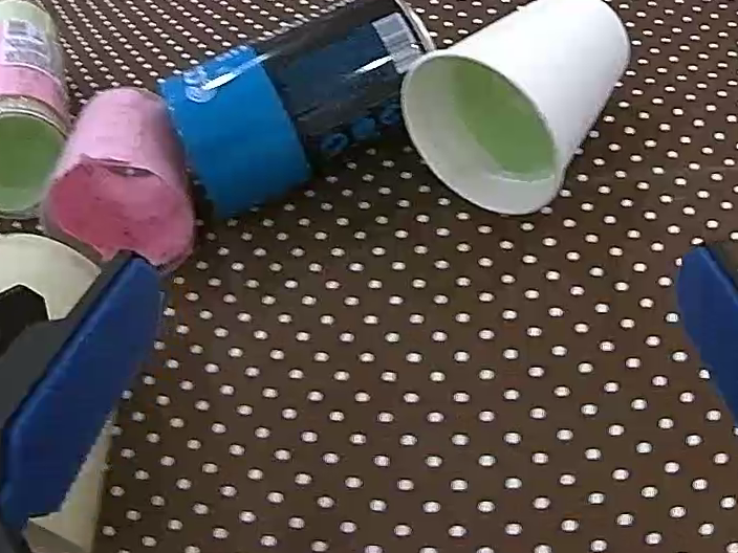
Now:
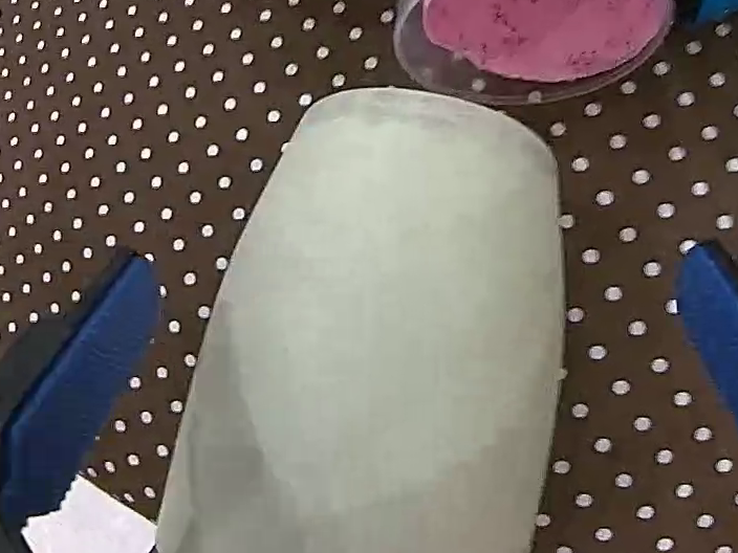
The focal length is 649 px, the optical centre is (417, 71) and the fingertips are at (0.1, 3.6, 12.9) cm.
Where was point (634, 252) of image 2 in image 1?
[197, 359]
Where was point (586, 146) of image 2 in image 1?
[173, 301]
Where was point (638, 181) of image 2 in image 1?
[203, 318]
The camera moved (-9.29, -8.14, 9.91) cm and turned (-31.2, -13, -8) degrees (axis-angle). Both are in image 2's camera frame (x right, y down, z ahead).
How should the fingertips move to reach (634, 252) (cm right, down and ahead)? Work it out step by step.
In image 1: (197, 359)
Lens distortion: too large to triangulate
Estimated depth ≈ 16.3 cm
Right of the camera ≈ 5.9 cm
Down from the camera ≈ 4.9 cm
Offset = (right, down, depth) - fingertips = (5.9, 4.9, 16.3) - (0.1, 3.6, 12.9) = (5.8, 1.3, 3.4) cm
Between the fingers? no
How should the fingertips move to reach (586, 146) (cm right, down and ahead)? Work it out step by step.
In image 1: (173, 301)
Lens distortion: too large to triangulate
Estimated depth ≈ 17.8 cm
Right of the camera ≈ 4.8 cm
Down from the camera ≈ 2.1 cm
Offset = (right, down, depth) - fingertips = (4.8, 2.1, 17.8) - (0.1, 3.6, 12.9) = (4.7, -1.5, 4.9) cm
Between the fingers? no
